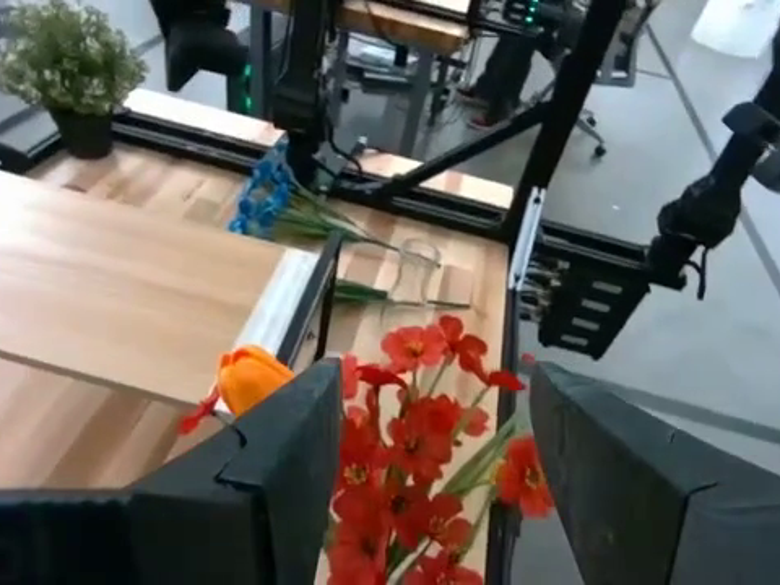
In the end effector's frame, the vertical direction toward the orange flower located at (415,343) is down.
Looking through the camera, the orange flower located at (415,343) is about 28 centimetres away.
